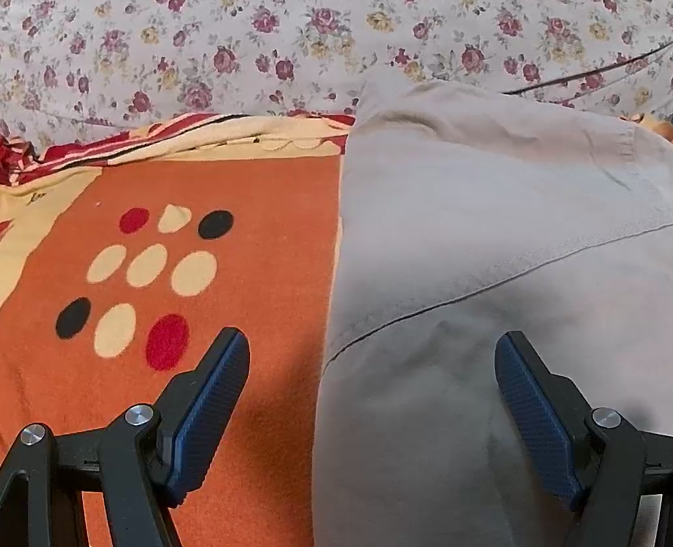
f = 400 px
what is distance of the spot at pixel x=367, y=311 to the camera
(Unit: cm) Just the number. 14.5
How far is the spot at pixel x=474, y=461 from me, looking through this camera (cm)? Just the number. 10.1
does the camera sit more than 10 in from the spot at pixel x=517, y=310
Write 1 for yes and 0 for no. 0
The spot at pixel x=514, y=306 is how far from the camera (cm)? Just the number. 13.0
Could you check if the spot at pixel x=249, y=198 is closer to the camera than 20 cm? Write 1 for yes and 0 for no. 0
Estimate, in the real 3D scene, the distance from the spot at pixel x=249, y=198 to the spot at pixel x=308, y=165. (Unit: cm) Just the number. 6.5
